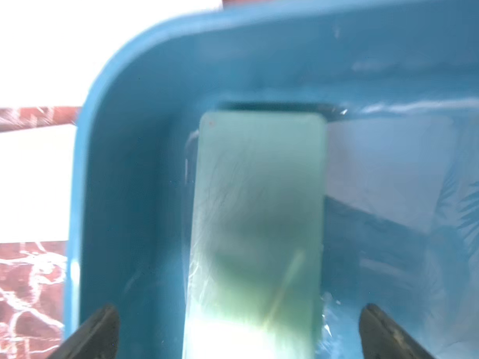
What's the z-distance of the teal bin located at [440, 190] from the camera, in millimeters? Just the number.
146
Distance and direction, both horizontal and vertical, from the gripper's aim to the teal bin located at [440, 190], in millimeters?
right by 112; up by 13
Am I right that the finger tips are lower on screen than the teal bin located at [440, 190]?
yes
